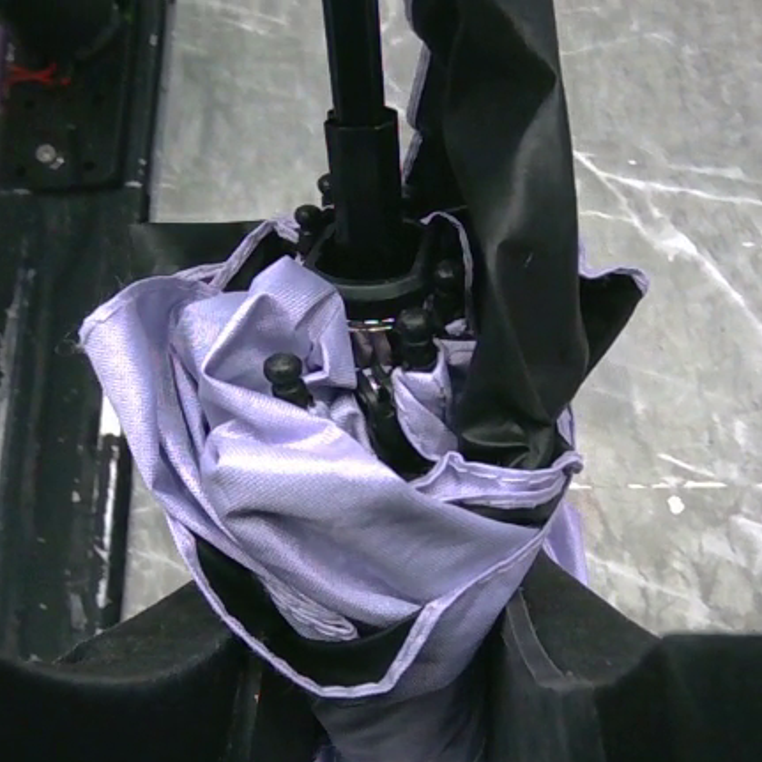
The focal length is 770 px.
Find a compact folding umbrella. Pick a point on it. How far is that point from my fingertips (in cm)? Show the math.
Where the fingertips would meet: pixel (408, 510), depth ≈ 14.9 cm
Compact folding umbrella: pixel (343, 373), depth ≈ 8.4 cm
Forward = object depth - fingertip depth = 8.4 - 14.9 = -6.5 cm
Right of the fingertips ≈ -0.5 cm
Down from the fingertips ≈ -2.3 cm
Total distance = sqrt(forward^2 + right^2 + down^2) = sqrt((-6.5)^2 + (-0.5)^2 + (-2.3)^2) = 6.9 cm
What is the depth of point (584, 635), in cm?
8.0
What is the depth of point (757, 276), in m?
0.350
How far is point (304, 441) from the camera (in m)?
0.077
